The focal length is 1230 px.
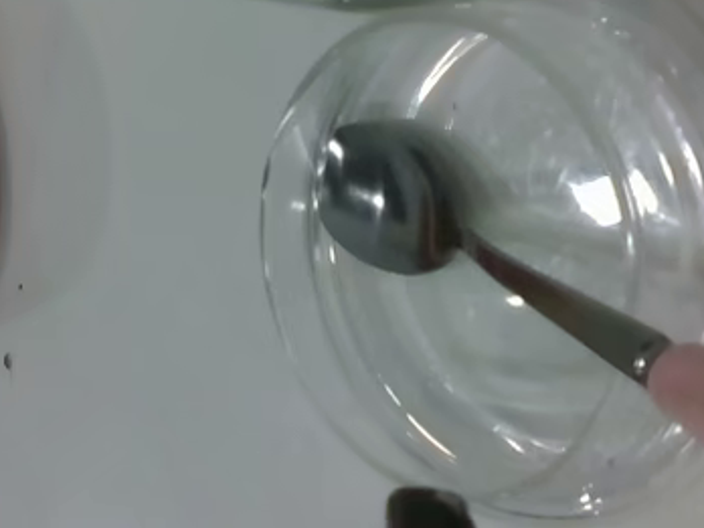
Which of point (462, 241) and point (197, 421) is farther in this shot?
point (197, 421)

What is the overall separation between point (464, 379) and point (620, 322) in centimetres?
4.2

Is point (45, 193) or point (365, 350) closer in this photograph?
point (365, 350)

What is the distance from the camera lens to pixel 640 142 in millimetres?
187

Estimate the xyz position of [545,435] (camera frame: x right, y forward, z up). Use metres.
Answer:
(0.032, 0.208, -0.028)

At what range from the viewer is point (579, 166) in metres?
0.195

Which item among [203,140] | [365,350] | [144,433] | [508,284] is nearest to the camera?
[508,284]

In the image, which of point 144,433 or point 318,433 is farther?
point 144,433

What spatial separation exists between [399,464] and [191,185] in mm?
76

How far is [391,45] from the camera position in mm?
218

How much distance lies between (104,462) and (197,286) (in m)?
0.065

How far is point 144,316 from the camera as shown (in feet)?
0.928

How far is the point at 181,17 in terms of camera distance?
0.844ft

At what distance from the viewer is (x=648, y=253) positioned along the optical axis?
0.620ft

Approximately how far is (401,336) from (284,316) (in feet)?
0.104

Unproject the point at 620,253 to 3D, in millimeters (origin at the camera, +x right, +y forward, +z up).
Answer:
(41, 192, 2)

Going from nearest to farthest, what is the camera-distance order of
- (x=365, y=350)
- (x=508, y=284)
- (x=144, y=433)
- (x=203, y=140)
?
(x=508, y=284) → (x=365, y=350) → (x=203, y=140) → (x=144, y=433)

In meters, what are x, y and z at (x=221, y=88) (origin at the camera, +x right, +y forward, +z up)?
(-0.027, 0.252, 0.036)

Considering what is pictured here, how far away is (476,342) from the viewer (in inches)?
8.44

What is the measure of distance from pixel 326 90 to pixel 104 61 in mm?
72

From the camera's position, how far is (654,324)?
19.1 centimetres

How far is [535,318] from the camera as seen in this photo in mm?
205

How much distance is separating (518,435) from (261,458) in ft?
0.227
